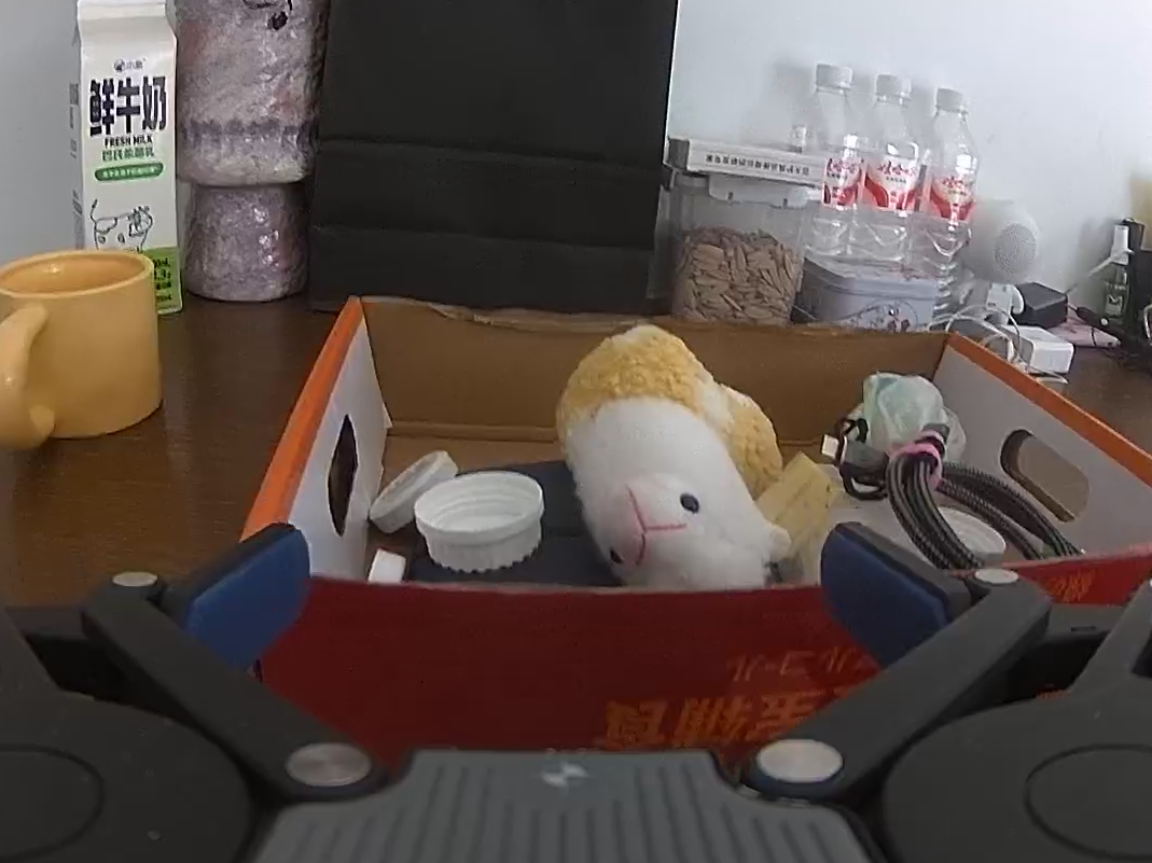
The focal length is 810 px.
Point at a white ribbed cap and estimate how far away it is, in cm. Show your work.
Position in the image: (477, 524)
Opposite edges: (417, 529), (542, 516)
Apparent span = √((542 - 417)² + (529 - 516)²) = 126 px
Physical span ≈ 3.9 cm
Depth = focal length · physical span / apparent span = 810 · 3.9 / 126 = 25.1 cm
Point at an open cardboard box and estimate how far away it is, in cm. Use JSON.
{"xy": [680, 669], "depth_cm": 18.6}
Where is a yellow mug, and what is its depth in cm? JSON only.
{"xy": [71, 346], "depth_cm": 33.5}
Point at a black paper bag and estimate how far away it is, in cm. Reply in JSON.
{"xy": [497, 98], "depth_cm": 56.3}
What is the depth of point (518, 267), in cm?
59.4
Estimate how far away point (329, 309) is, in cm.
58.9
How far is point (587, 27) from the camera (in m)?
0.550
